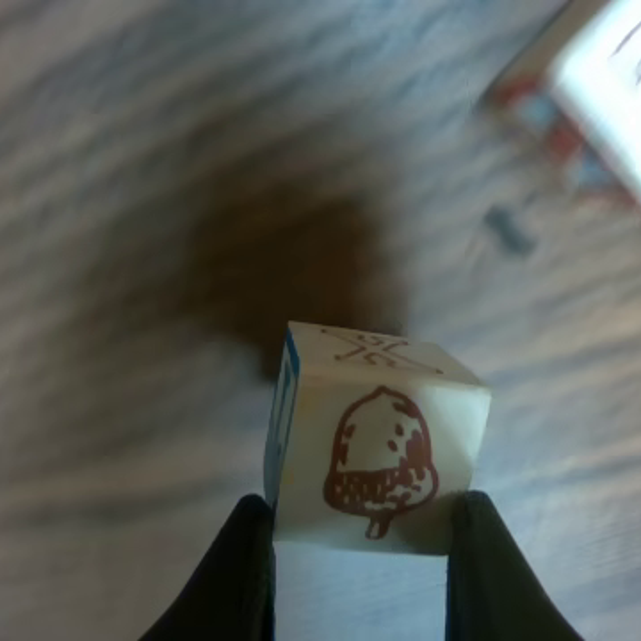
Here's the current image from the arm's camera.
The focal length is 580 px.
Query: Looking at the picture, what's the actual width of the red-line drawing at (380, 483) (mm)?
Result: Roughly 19mm.
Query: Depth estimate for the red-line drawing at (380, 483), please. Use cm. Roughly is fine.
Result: Roughly 9cm.
